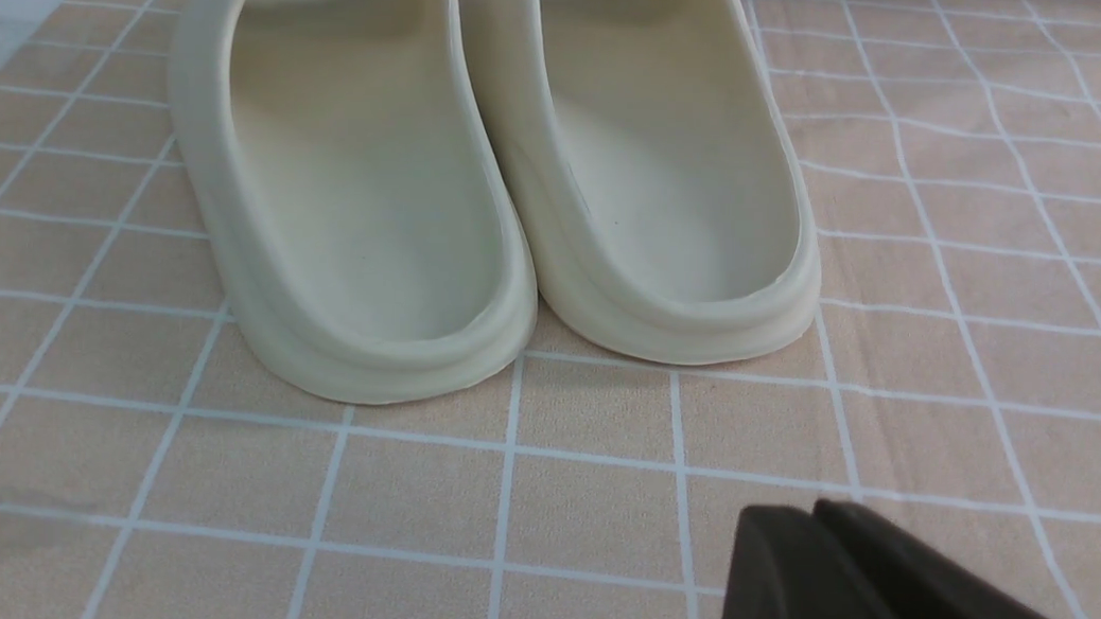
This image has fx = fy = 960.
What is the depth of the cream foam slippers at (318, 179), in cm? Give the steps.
Actual size ≈ 9.5 cm
Edge pixels: (202, 211), (484, 134)
Apparent size = √((484 - 202)² + (211 - 134)²) = 292 px
Depth = focal length · actual size / apparent size = 960 · 9.5 / 292 = 31.2 cm
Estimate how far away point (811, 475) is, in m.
0.270
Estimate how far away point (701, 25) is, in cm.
35.7
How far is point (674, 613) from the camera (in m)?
0.238
